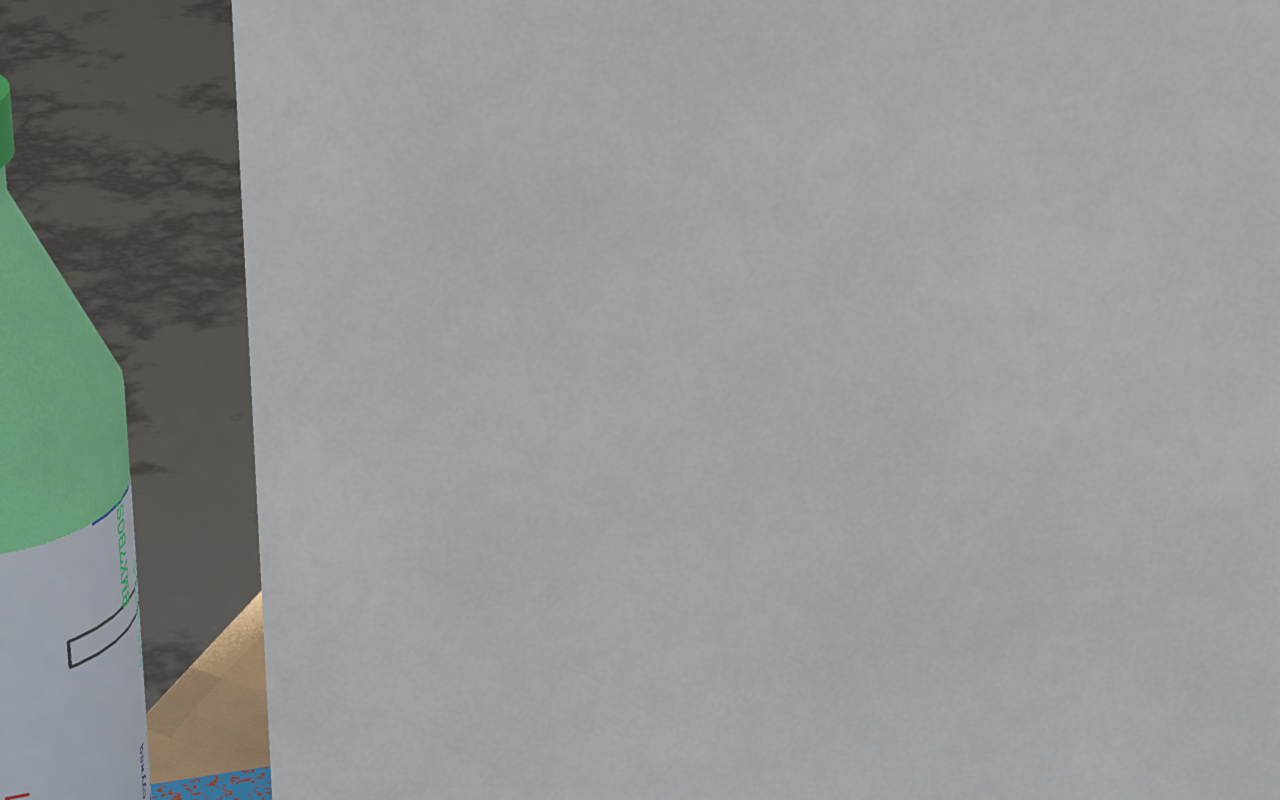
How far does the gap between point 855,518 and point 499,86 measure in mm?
77

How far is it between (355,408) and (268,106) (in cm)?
4.3

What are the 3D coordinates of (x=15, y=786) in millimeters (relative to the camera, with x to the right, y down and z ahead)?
(-122, 76, 825)

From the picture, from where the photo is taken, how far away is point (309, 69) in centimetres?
52.9

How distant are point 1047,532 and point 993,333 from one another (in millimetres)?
30

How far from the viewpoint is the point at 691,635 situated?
0.564 m

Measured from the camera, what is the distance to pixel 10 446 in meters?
0.797

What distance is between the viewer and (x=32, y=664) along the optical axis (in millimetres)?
816

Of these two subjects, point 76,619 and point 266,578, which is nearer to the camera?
point 266,578

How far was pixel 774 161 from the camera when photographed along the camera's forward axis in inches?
21.07

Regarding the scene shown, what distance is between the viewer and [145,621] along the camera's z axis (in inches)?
94.83

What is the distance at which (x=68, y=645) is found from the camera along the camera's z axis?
0.820 meters

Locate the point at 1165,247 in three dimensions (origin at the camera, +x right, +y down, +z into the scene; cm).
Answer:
(6.8, -2.0, 54.1)

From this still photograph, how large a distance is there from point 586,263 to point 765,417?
3.2cm

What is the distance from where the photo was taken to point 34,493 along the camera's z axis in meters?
0.803

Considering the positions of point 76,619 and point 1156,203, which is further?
point 76,619

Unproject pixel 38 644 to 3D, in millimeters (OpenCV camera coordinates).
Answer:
(-116, 47, 815)

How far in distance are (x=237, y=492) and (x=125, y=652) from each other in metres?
1.728

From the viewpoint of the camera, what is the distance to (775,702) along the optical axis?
568 millimetres

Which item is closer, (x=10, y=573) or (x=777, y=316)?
(x=777, y=316)
